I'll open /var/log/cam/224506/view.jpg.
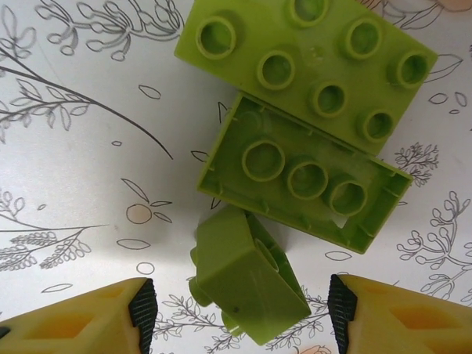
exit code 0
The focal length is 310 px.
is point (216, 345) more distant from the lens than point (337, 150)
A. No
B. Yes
B
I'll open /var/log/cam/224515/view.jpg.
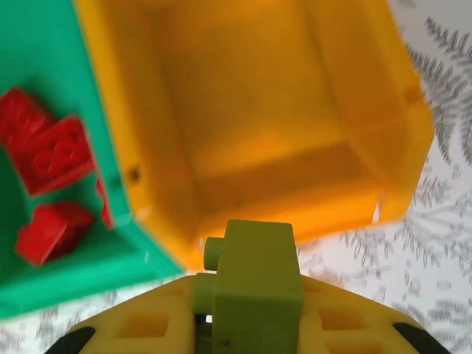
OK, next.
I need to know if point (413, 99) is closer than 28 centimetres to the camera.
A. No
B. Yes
B
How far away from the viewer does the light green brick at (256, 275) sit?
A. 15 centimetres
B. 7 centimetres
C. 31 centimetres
B
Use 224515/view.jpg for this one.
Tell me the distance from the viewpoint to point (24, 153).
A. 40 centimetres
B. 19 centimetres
B
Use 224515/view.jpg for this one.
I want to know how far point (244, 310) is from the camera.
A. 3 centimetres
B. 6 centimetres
B
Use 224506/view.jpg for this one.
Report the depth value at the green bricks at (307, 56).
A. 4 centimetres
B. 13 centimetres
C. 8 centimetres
C
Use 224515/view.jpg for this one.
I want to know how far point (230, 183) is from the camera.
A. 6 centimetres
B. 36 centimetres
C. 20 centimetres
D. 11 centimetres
C
